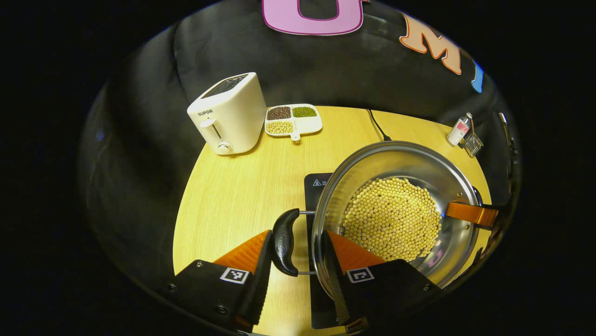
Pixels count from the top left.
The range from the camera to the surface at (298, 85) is 16 inches.
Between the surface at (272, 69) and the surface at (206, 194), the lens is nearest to the surface at (206, 194).
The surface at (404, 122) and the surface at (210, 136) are 24 inches apart.
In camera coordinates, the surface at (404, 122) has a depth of 17 inches.
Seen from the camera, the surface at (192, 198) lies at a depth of 10 inches.
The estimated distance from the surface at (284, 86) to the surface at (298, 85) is 2 inches.
